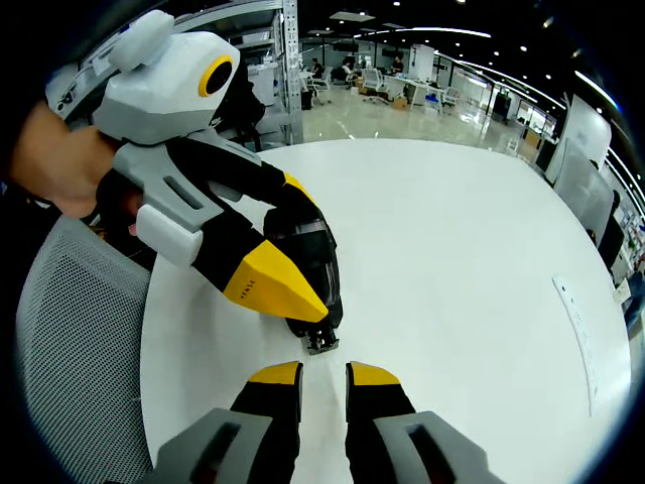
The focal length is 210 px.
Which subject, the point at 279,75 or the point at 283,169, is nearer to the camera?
the point at 283,169

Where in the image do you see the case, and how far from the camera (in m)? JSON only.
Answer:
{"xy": [313, 264], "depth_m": 0.129}

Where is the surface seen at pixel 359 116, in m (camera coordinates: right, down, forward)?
(0.550, -2.230, 2.839)

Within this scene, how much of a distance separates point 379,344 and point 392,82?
15.317 feet

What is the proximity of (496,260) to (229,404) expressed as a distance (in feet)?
1.106

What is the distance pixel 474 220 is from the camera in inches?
10.11

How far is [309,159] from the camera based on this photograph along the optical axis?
370 mm

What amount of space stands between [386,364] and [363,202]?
0.670ft

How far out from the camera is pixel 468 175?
0.341 metres

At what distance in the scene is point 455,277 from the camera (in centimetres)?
20.2

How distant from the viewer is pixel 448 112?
3286 millimetres

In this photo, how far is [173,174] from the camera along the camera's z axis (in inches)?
3.17

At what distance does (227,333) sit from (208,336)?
2.1 cm

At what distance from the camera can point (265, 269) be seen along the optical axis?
0.290ft

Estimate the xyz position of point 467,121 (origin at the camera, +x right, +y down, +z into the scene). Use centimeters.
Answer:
(304.5, -288.9, 311.6)

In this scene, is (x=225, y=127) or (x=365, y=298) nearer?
(x=365, y=298)

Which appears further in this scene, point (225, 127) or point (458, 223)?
point (225, 127)

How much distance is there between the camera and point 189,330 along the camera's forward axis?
174 mm
